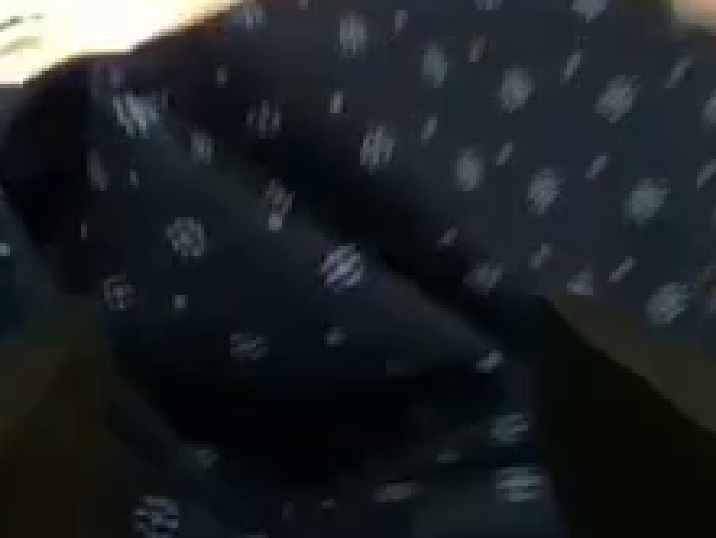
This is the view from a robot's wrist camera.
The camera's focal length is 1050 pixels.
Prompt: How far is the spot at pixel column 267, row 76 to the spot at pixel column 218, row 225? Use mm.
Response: approx. 28 millimeters

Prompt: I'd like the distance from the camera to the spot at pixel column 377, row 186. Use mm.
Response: approx. 161 millimeters

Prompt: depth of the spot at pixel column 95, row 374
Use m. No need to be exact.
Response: approx. 0.10 meters

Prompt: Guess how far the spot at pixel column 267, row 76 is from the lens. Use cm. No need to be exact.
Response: approx. 16 centimeters

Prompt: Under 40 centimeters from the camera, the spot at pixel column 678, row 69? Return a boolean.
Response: true

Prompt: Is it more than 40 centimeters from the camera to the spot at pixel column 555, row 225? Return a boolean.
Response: false

